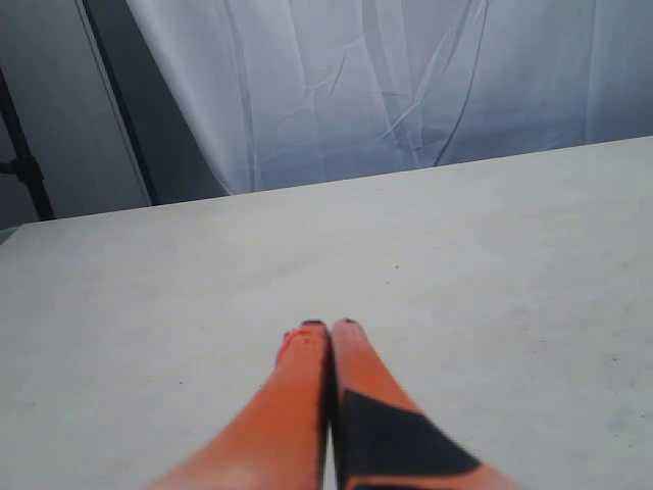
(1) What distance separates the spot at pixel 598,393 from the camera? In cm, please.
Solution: 33.1cm
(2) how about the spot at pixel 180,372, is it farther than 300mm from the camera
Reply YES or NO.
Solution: YES
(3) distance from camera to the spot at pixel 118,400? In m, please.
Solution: 0.385m
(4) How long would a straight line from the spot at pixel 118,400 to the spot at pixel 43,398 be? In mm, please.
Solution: 66mm
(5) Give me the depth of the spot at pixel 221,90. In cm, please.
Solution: 71.5cm
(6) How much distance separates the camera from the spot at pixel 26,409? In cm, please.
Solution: 39.0cm
